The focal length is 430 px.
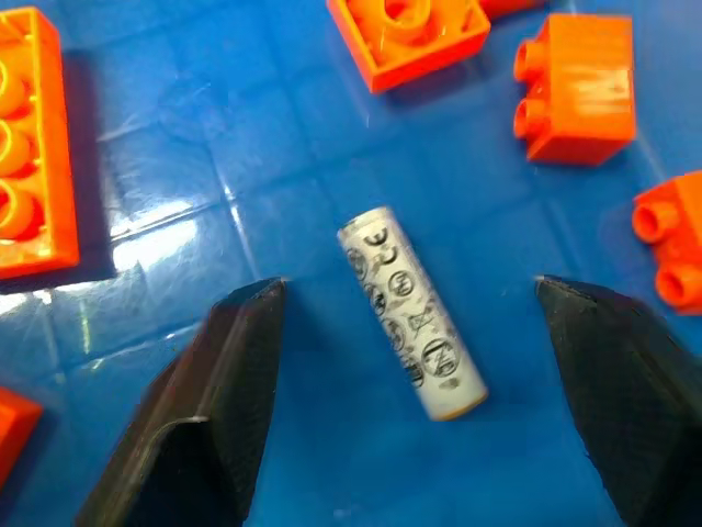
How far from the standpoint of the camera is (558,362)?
3.49 inches

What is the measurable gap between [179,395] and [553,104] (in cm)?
9.9

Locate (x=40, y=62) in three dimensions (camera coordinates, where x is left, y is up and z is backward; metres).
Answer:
(0.073, 0.048, -0.102)

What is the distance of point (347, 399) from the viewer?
0.102 meters

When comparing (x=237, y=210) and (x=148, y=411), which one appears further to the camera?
(x=237, y=210)

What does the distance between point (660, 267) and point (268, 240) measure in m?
0.098

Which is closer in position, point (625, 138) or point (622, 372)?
point (622, 372)

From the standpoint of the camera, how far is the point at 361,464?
99 millimetres

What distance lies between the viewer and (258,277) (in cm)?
10.8

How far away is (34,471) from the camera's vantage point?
0.322 feet

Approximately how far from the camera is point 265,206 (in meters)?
0.111

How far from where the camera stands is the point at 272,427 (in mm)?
100

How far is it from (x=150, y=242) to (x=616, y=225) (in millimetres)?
119

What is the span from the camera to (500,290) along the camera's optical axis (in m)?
0.108

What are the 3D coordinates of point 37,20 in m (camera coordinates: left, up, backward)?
(0.075, 0.059, -0.104)

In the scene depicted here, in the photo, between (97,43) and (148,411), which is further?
(97,43)

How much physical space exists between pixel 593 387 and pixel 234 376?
6.4cm

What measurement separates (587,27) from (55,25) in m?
0.139

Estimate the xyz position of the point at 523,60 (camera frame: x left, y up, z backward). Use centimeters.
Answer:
(-4.5, 5.1, -10.9)

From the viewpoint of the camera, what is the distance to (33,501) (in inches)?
3.83

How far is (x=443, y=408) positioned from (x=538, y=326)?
3.3cm
